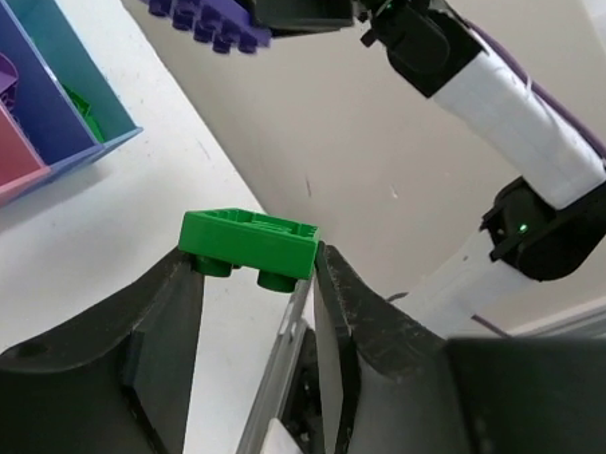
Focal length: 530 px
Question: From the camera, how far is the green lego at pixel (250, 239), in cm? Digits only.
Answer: 12

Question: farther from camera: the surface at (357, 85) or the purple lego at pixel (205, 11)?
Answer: surface at (357, 85)

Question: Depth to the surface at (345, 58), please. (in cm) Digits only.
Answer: 84

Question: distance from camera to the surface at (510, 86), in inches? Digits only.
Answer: 17

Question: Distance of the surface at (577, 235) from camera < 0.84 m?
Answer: Yes.

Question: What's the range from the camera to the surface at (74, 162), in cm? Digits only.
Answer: 43

